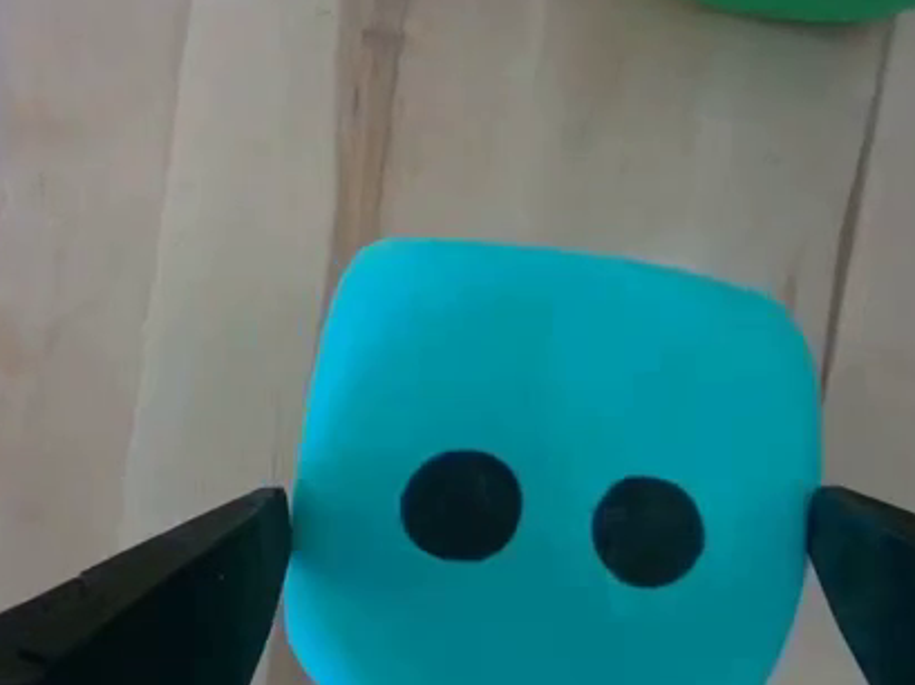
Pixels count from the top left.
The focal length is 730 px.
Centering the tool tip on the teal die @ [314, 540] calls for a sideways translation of 1.5 inches to the left.
